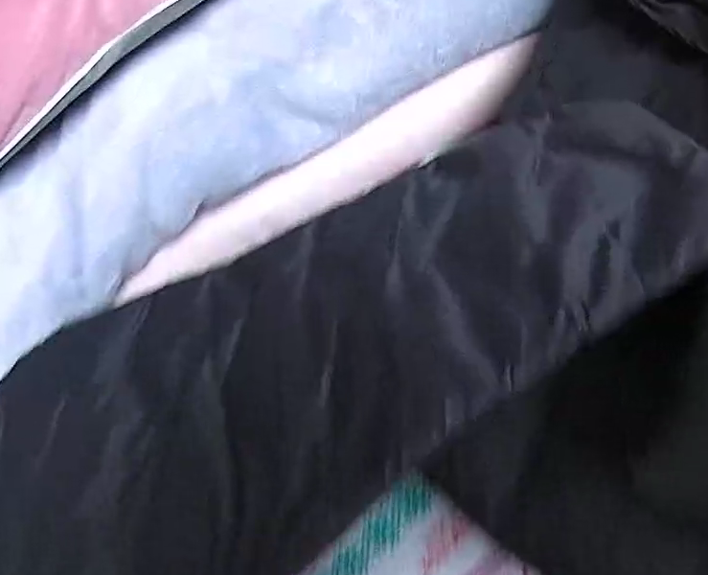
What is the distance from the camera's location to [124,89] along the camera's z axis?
0.987ft

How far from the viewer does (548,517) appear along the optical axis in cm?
14.2

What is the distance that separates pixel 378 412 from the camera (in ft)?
0.651

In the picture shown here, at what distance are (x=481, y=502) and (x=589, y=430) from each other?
0.041 meters

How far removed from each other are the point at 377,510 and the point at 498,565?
0.056m

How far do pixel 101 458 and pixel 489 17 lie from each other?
31.3cm

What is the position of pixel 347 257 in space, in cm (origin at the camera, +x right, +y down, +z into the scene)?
(-0.2, -1.2, 23.6)

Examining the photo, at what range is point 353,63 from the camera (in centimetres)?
30.5

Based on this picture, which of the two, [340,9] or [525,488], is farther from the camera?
[340,9]

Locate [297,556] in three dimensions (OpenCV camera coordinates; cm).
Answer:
(-2.1, 10.4, 21.4)

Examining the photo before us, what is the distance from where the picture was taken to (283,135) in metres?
0.319

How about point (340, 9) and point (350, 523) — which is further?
point (340, 9)

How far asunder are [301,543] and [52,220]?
23.6cm

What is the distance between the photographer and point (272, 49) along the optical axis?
297mm

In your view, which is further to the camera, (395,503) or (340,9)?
(340,9)

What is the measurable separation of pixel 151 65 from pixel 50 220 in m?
0.109

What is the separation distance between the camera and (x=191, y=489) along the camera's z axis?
0.236 meters

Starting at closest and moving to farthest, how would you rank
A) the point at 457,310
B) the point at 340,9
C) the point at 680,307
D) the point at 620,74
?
the point at 680,307
the point at 457,310
the point at 620,74
the point at 340,9

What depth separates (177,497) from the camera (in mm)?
236

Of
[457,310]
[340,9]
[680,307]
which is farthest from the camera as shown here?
[340,9]

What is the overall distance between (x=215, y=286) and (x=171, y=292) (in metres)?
0.031

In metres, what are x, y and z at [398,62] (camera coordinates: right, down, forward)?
(0.027, -0.124, 0.308)

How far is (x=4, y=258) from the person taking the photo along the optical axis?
12.75 inches
